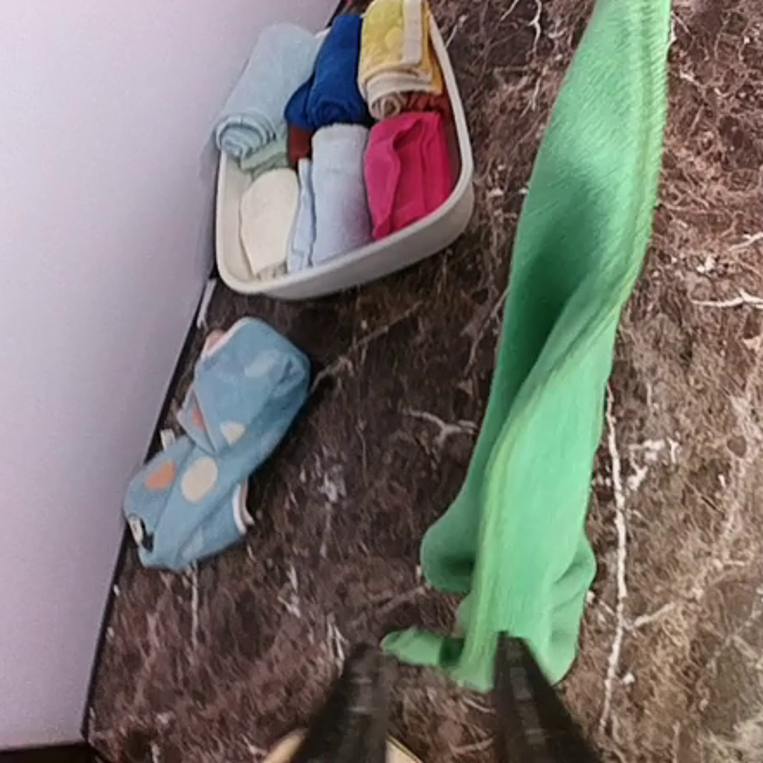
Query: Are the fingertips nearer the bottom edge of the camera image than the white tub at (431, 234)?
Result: Yes.
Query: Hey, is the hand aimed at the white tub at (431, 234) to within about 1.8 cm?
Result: No.
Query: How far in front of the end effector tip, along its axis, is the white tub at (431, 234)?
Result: 44.7 cm or so.
